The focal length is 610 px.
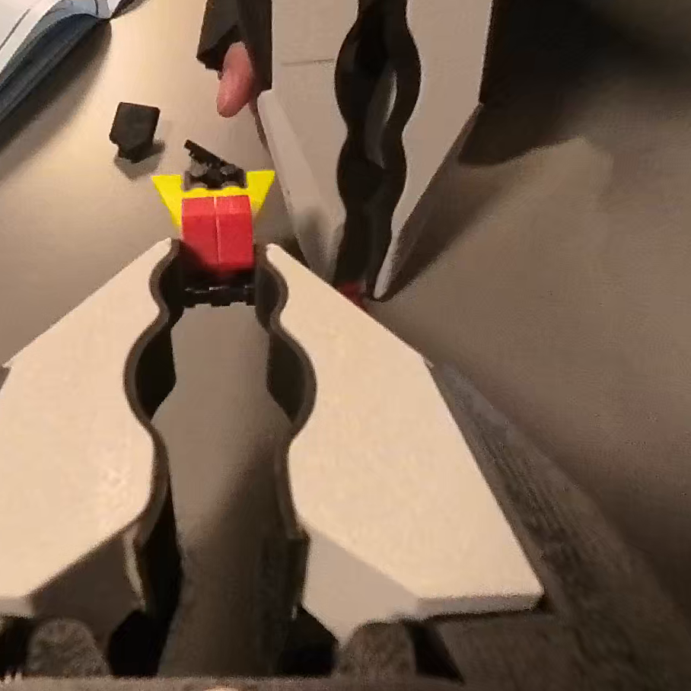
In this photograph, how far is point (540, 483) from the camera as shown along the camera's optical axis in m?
0.084

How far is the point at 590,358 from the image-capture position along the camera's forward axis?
0.689 feet

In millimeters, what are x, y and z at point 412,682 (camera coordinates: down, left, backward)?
(29, -5, -58)

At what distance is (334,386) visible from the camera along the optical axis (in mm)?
94

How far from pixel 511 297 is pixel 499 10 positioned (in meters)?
0.087

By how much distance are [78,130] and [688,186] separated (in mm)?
232

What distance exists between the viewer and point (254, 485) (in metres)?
0.165

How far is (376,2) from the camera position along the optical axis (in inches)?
7.84

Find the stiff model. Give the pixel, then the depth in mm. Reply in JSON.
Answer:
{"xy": [213, 226], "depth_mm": 133}

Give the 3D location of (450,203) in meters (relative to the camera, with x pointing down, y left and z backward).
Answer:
(-0.053, -0.035, -0.231)

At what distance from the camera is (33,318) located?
0.172 metres

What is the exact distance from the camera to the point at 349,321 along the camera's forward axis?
0.356 ft

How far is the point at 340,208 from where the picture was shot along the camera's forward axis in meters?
0.181
